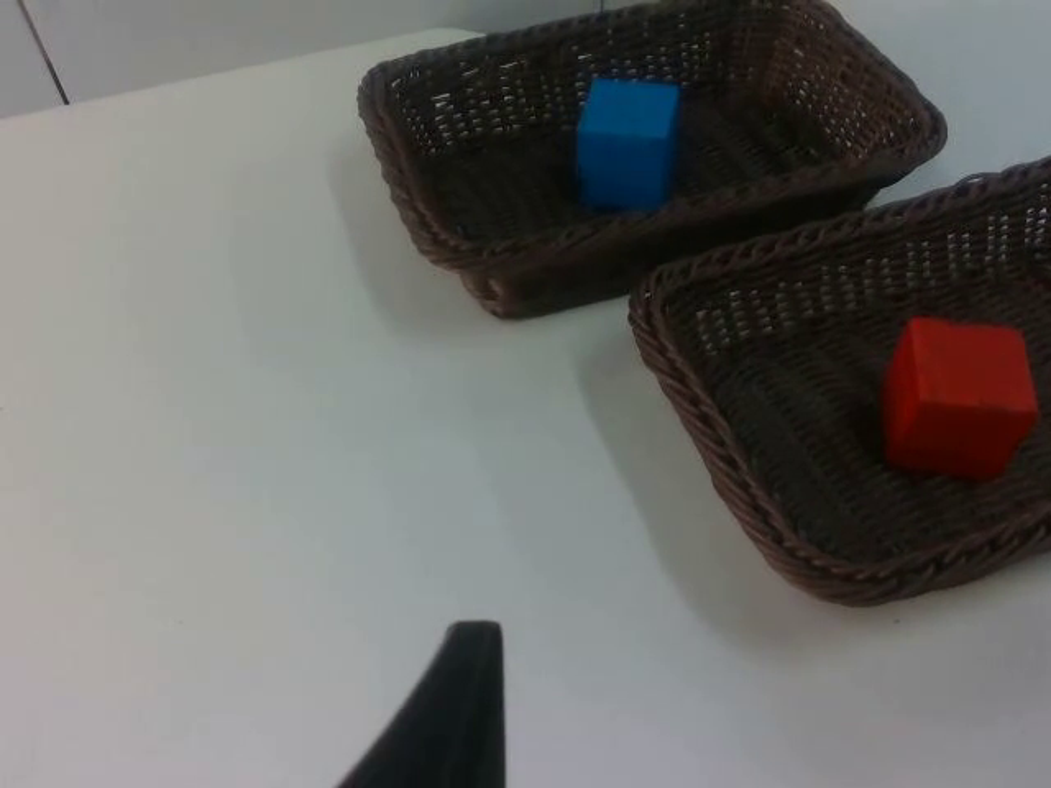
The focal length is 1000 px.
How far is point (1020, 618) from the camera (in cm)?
42.9
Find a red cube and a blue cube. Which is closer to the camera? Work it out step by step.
Red cube: at (958, 386), depth: about 42.7 cm
Blue cube: at (626, 132), depth: about 54.1 cm
Comparison: 42.7 < 54.1
Answer: red cube
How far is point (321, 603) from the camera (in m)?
0.444
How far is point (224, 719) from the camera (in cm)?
41.2
